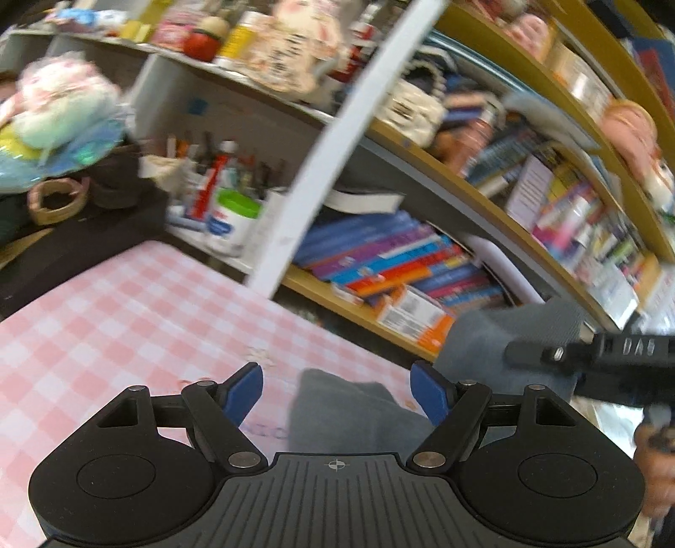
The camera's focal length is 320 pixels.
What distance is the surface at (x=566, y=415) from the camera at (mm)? Roughly 66 millimeters.
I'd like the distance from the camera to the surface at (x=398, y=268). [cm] Roughly 56.5 centimeters.
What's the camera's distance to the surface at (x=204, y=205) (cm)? Roughly 47.3 centimeters.
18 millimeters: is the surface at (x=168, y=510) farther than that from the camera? Yes.
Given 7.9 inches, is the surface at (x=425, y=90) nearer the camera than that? No.
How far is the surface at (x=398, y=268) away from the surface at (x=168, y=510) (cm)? Roughly 54.8 centimeters.
